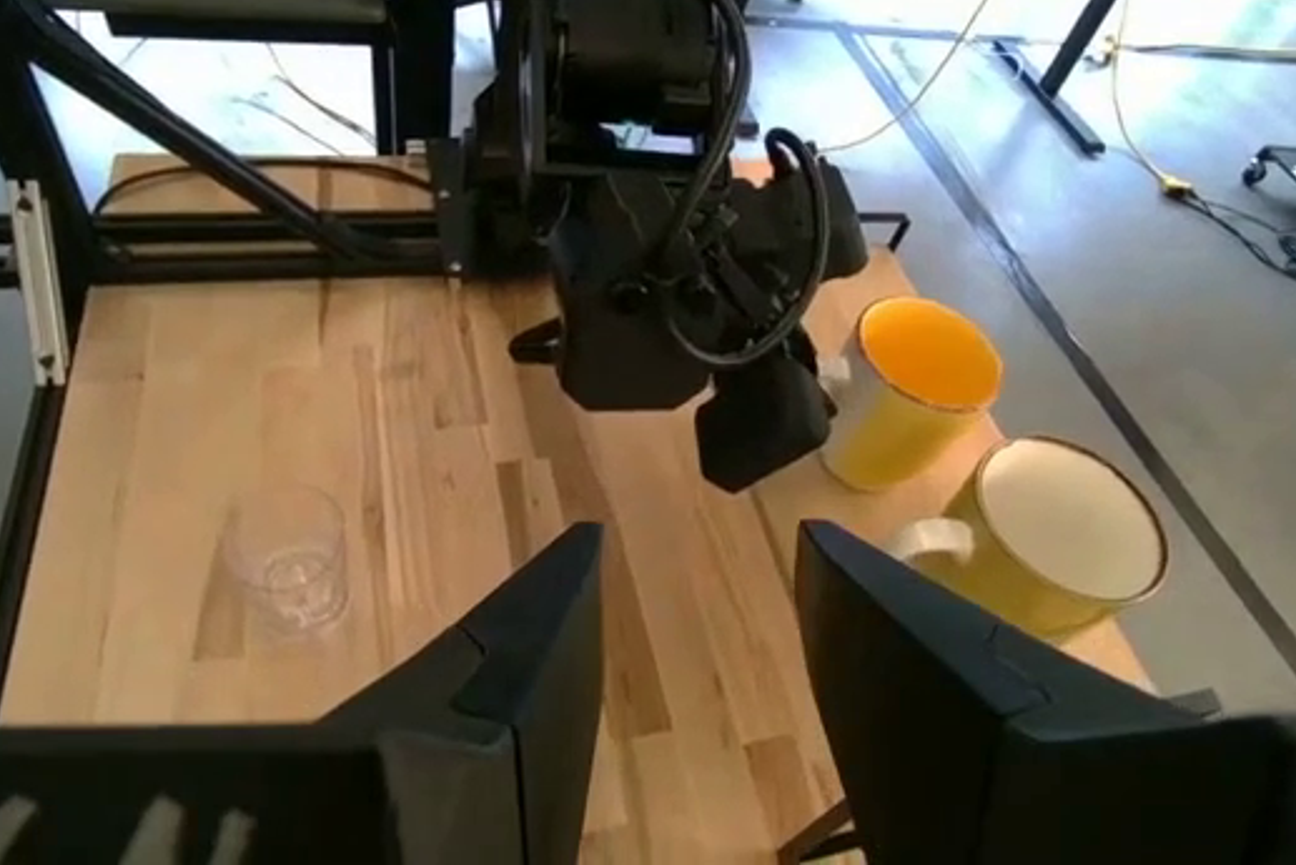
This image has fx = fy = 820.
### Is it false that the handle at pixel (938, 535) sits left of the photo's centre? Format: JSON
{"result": "yes"}

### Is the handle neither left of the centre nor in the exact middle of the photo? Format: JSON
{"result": "yes"}

